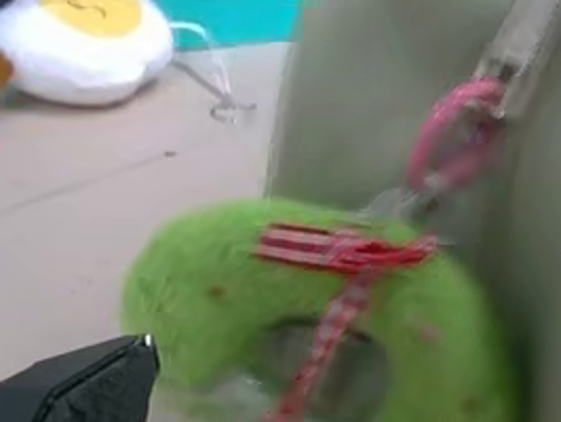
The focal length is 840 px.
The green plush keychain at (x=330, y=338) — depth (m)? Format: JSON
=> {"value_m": 0.147}
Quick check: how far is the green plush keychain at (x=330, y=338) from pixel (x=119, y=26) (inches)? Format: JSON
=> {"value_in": 11.4}
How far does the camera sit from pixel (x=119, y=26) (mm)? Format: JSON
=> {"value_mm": 403}
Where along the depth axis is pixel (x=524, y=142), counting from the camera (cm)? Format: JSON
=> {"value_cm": 14.1}
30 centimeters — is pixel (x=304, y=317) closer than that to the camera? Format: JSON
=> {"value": true}
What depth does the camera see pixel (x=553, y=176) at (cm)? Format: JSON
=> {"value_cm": 13.7}
